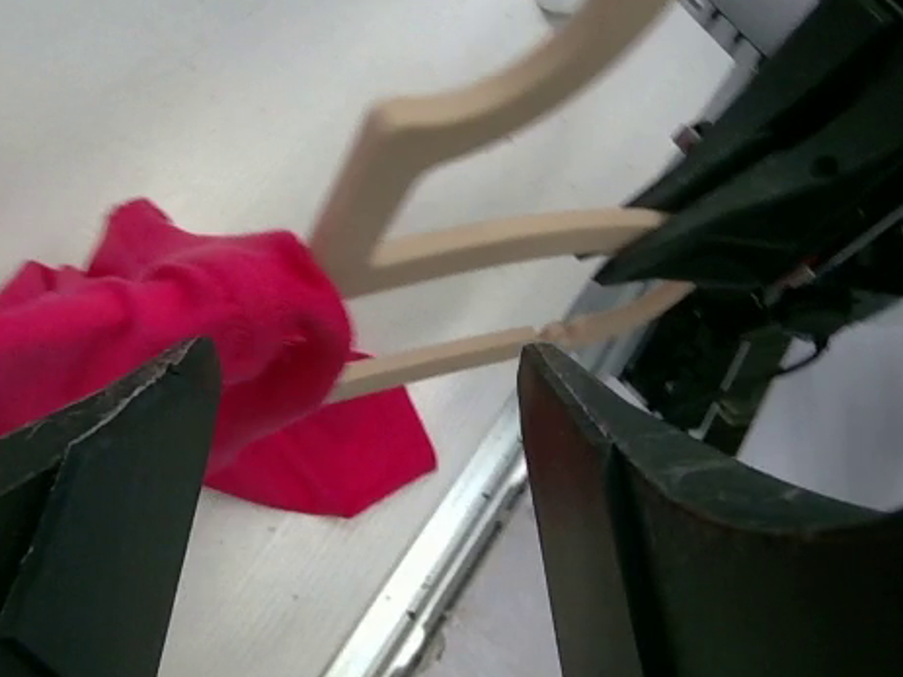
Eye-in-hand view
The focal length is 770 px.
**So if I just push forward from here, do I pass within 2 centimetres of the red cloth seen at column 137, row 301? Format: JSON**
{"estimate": false}

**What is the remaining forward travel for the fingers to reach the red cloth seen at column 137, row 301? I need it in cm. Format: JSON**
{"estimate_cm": 1.5}

